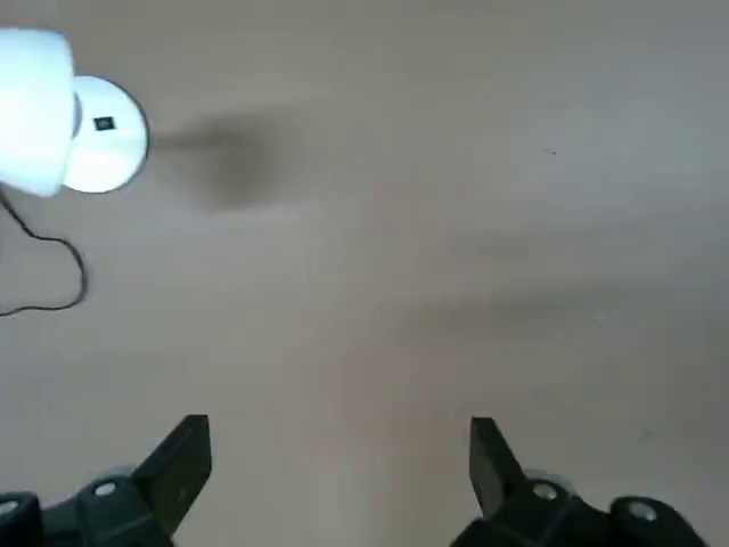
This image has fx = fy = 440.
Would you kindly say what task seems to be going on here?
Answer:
No clear task can be made out, as the open gripper is holding nothing over a mostly bare surface.
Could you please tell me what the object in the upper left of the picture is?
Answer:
It looks like a small white lamp with a round base.
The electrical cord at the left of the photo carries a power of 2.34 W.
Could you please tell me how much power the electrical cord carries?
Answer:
The cord carries 2.34 W.
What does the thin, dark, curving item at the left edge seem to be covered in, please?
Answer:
Black plastic or rubber
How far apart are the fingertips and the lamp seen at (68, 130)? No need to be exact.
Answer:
~27 cm
